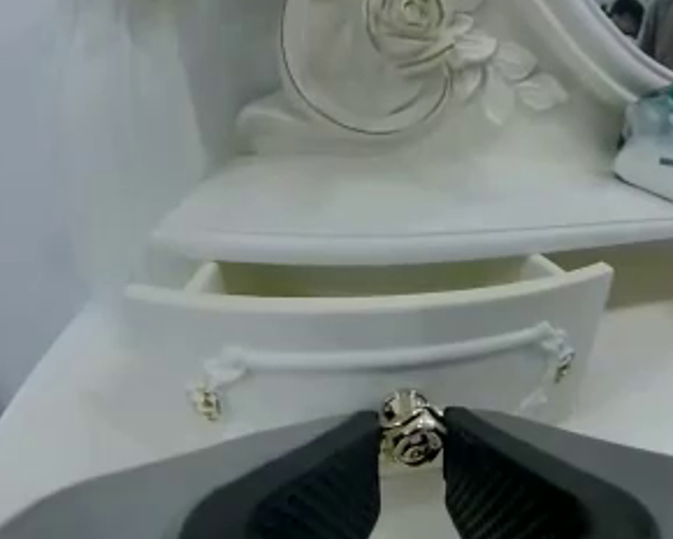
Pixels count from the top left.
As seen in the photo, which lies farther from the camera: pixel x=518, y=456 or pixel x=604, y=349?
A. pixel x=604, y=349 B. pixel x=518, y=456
A
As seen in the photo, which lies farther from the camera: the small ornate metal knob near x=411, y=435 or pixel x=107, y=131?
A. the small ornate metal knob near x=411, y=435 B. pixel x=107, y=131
B
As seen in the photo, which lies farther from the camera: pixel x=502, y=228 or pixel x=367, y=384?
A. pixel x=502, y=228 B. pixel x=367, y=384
A
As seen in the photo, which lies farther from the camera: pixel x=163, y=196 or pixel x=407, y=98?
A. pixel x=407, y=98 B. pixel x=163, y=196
A
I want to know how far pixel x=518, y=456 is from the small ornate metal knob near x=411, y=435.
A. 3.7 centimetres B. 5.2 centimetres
A
